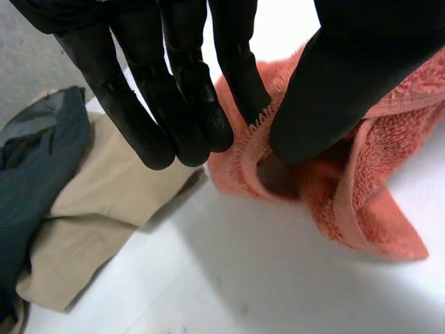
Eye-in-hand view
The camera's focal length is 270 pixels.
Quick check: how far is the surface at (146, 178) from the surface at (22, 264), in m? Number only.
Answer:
0.13
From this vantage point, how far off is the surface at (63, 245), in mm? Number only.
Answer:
241
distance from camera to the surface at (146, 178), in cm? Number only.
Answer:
24
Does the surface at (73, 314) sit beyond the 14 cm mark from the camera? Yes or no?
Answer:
Yes
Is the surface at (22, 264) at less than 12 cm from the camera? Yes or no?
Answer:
No
